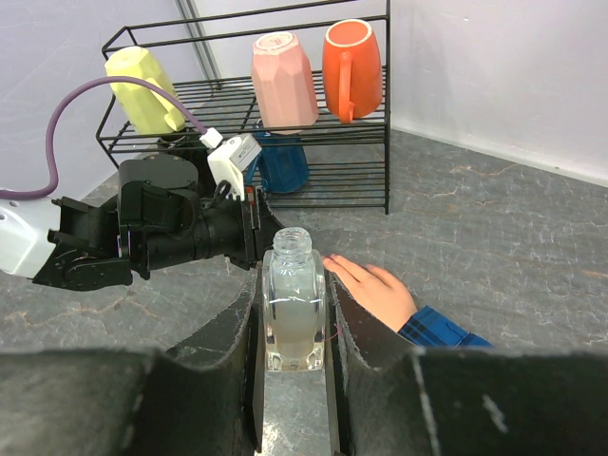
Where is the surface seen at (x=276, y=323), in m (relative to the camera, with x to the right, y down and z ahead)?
(-0.008, 0.032, 0.124)

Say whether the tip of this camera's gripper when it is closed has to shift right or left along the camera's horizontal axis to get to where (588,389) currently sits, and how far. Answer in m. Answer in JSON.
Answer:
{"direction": "right", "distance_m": 0.028}

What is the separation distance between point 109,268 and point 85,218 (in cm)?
5.3

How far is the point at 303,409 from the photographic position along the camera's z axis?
1.384 ft

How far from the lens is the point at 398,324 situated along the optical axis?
42.0 centimetres

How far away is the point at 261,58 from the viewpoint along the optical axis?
45.0 centimetres

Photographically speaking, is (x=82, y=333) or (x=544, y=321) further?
(x=82, y=333)

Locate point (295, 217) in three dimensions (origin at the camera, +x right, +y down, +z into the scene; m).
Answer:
(-0.010, -0.019, 0.609)

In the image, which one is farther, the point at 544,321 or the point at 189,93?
the point at 189,93

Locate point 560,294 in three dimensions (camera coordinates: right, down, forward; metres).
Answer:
(0.319, 0.082, 0.455)

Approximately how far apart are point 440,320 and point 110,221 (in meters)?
0.366

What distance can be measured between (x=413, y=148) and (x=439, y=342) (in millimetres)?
384

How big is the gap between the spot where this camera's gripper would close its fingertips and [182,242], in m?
0.264

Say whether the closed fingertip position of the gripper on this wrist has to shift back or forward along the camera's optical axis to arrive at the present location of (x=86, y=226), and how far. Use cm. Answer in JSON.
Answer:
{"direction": "forward", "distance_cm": 20.0}

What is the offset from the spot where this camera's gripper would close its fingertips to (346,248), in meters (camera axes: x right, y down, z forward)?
(0.067, 0.009, 0.405)

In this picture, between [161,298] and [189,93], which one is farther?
[189,93]

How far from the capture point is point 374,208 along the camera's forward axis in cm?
59.3

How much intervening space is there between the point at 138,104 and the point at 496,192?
0.550 metres

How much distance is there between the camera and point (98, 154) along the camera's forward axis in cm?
80.3

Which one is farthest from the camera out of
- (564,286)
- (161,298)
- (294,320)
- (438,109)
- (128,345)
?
(438,109)

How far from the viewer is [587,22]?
0.454 m

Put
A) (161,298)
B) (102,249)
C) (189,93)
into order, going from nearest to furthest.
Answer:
(102,249), (161,298), (189,93)

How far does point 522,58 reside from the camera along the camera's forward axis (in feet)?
1.709

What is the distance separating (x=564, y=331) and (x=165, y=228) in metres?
0.458

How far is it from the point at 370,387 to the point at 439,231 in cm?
51.4

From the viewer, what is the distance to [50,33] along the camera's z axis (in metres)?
0.658

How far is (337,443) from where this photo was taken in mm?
96
